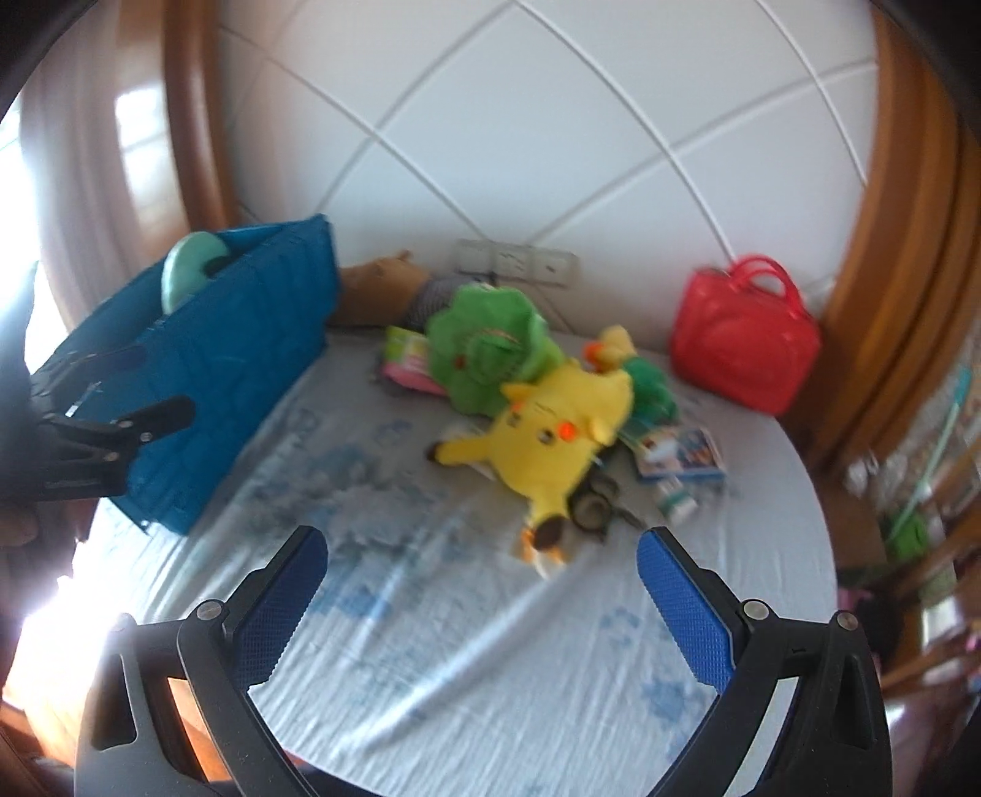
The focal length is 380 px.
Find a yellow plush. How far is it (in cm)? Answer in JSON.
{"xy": [543, 444], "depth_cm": 46.6}
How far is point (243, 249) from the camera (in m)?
0.66
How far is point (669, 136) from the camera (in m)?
0.50
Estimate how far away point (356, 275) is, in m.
0.75
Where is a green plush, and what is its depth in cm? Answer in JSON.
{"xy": [492, 338], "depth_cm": 58.4}
